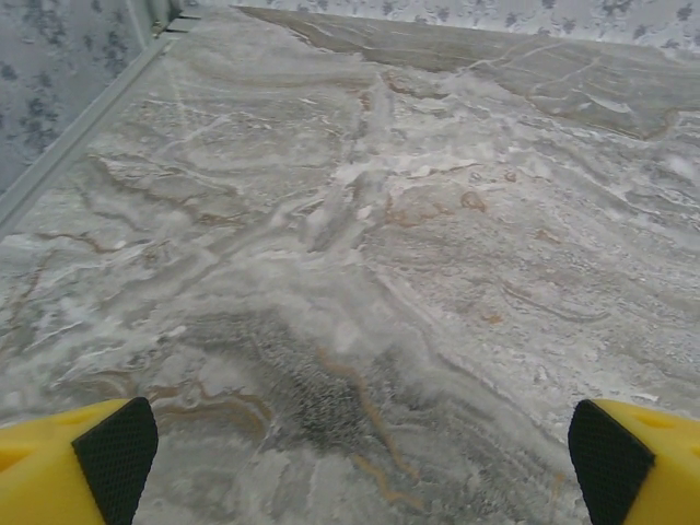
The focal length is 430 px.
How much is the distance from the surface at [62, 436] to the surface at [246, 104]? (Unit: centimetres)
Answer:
approx. 26.3 centimetres
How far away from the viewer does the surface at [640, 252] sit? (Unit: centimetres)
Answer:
approx. 21.9 centimetres
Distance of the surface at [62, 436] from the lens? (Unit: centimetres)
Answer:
approx. 7.2 centimetres
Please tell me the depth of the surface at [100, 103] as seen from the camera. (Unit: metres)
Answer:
approx. 0.379 metres
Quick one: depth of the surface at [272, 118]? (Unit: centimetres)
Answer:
approx. 28.4 centimetres
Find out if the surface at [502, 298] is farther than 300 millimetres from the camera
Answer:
no
